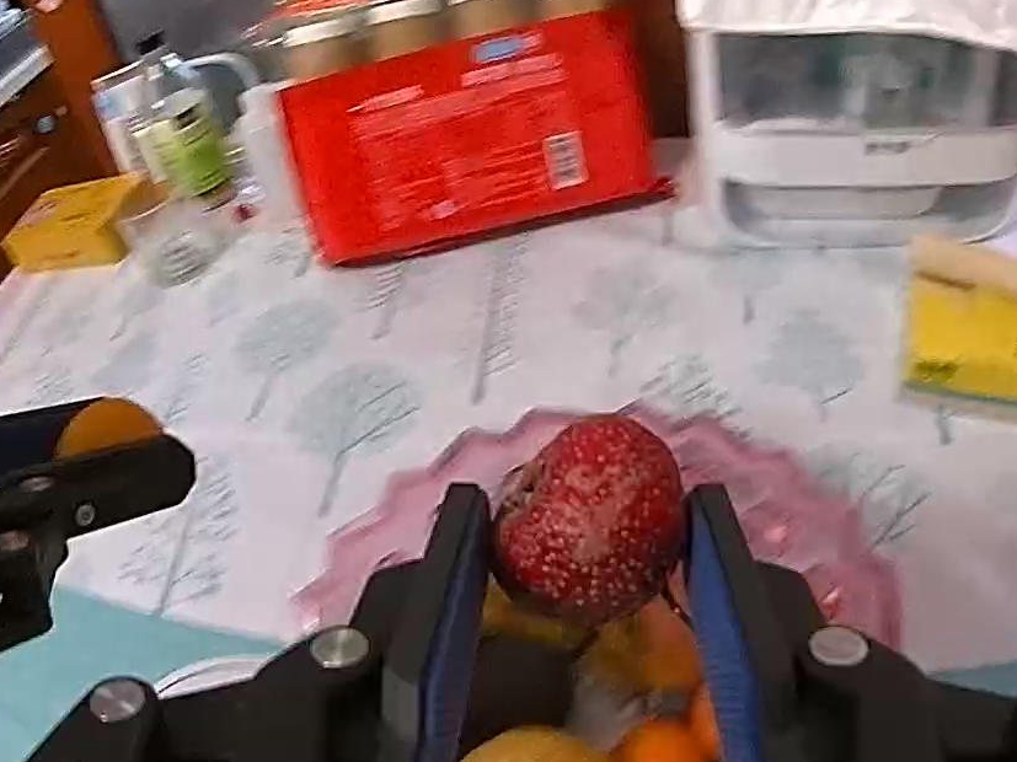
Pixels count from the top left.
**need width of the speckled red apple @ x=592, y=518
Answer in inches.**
1.1 inches.

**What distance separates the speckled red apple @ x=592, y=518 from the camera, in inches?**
4.1 inches.

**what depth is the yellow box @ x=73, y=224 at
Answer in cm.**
67.1 centimetres.

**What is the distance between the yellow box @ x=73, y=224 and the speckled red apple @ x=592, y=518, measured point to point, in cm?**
80.1 centimetres.

